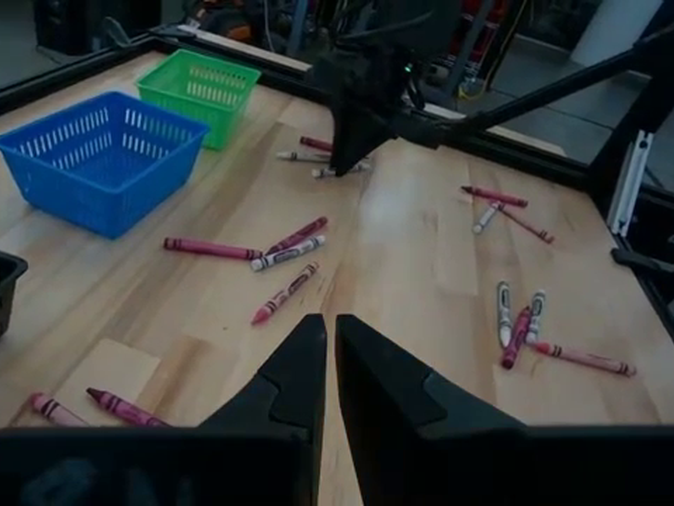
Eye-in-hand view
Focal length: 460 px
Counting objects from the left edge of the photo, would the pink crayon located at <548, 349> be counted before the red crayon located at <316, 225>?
no

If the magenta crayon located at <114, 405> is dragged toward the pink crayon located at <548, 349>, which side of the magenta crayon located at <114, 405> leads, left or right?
right

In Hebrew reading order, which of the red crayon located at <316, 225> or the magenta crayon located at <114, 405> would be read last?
the magenta crayon

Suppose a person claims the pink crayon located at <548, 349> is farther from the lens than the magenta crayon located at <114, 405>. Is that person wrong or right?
right

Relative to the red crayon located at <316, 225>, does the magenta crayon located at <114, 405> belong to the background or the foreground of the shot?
the foreground

